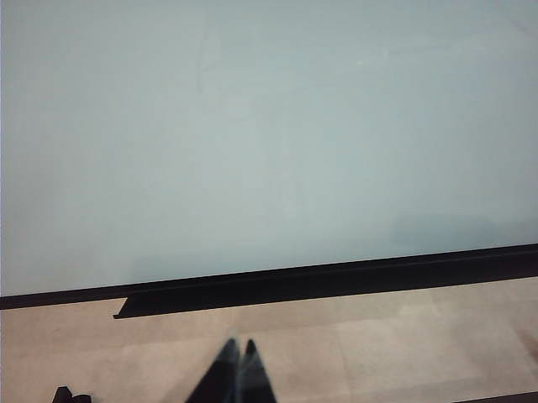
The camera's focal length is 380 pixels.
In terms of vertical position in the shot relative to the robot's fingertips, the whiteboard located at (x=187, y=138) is further up.
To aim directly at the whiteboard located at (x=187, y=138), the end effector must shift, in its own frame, down.
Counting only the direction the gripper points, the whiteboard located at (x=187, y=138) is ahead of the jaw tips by 14 inches.
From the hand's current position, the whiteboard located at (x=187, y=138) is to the left.
